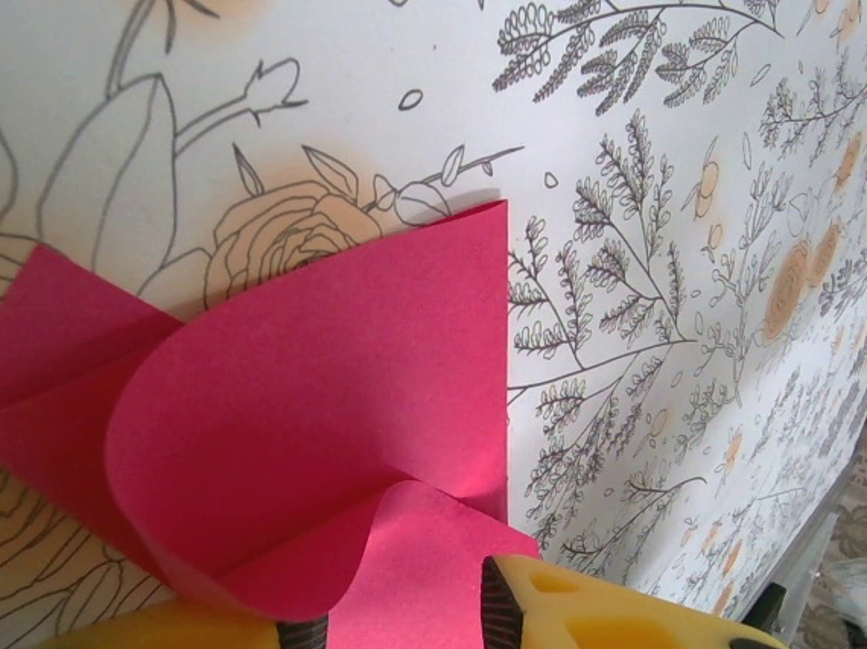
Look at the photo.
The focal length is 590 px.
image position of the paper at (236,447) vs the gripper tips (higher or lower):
Higher
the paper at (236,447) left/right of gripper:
Left
